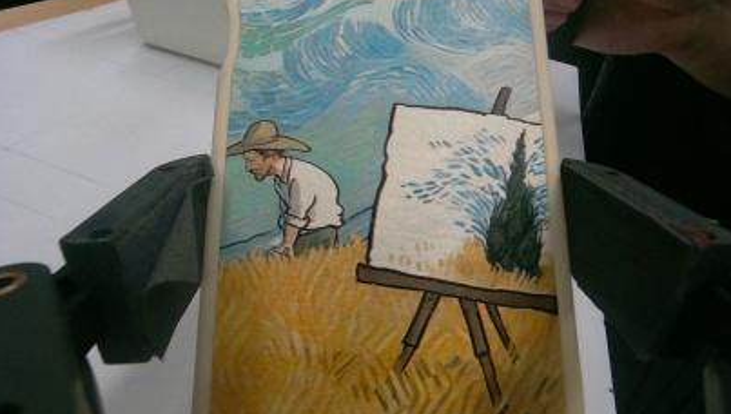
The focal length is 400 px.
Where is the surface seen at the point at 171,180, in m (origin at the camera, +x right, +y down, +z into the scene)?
(-0.038, -0.005, 0.077)

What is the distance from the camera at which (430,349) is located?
0.077 metres

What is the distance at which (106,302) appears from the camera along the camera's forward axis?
0.062 meters

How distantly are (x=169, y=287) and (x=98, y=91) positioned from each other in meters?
0.291

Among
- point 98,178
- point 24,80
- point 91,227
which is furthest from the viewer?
point 24,80

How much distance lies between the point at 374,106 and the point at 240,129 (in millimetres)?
30

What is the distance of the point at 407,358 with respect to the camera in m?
0.076

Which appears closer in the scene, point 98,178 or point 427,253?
point 427,253

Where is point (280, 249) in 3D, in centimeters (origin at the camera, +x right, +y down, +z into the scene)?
(-1.7, 0.9, 7.9)

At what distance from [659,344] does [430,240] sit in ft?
0.137

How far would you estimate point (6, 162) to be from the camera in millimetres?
224

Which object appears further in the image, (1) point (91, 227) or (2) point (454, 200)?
(2) point (454, 200)

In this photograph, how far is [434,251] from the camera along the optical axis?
0.081m

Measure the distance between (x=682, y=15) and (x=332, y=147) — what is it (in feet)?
0.881

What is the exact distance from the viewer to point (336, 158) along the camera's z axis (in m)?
0.084

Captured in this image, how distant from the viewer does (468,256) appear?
8.1 centimetres

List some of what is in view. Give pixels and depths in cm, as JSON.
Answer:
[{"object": "phone case", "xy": [389, 222], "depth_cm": 8.1}]

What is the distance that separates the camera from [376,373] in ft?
0.247
